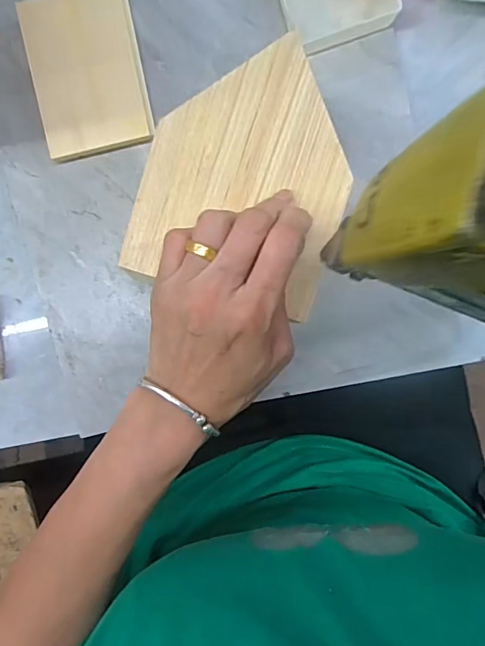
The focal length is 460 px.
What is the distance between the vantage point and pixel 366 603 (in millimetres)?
208

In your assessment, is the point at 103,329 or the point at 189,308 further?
the point at 103,329

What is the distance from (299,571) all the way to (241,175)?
0.220 metres

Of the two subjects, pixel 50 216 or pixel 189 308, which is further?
pixel 50 216

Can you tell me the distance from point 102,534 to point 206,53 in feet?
1.115

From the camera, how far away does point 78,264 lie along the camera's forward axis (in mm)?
343

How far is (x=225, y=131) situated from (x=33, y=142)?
0.160 metres

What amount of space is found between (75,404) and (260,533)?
0.175 m

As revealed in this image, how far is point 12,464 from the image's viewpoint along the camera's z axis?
3.302 ft

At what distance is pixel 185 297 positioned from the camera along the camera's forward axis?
23.5 centimetres

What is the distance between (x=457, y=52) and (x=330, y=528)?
0.346 m

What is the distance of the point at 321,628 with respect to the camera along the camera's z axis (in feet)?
0.642

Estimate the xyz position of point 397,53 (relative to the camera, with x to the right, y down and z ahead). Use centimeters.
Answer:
(10.6, -19.1, 37.7)

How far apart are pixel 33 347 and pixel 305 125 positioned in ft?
0.812

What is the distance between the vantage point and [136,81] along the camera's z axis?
0.340 meters

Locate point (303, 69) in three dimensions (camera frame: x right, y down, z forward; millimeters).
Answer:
(30, -140, 284)

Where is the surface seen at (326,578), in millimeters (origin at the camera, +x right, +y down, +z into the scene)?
(40, 127, 222)

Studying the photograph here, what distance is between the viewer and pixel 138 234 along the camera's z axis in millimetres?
274

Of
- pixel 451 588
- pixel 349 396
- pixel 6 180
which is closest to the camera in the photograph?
pixel 451 588

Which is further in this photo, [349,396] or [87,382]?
[349,396]

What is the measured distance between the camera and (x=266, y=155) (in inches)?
11.13

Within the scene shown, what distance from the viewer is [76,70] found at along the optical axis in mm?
329

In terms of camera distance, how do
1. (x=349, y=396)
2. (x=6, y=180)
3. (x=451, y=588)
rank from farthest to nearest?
1. (x=349, y=396)
2. (x=6, y=180)
3. (x=451, y=588)
